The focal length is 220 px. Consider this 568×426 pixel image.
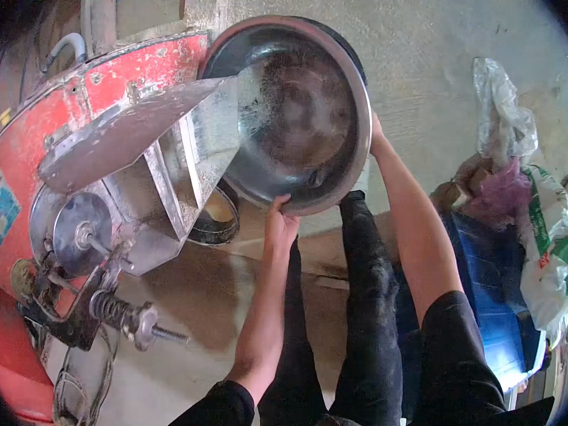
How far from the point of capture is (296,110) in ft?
1.539

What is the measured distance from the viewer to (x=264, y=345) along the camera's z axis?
1.125 ft

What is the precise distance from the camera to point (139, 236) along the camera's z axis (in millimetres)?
305

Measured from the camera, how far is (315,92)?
416 mm

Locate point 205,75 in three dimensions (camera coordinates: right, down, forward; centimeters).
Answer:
(-18.0, -31.7, 40.4)

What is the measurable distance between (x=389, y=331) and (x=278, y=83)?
56.6cm

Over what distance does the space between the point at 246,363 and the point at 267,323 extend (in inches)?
3.49

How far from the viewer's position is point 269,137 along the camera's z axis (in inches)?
21.42

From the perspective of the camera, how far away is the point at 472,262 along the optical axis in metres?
0.472

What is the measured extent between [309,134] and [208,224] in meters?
0.724

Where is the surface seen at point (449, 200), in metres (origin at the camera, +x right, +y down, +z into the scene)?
(0.657, -0.055, 0.681)

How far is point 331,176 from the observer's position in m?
0.469

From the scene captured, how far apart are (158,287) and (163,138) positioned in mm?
1167

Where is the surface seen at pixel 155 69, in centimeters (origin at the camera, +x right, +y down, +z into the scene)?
(-23.6, -26.5, 28.3)

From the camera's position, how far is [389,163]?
1.218ft

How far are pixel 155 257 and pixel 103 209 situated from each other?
0.111 meters

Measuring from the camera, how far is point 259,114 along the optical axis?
51.9cm
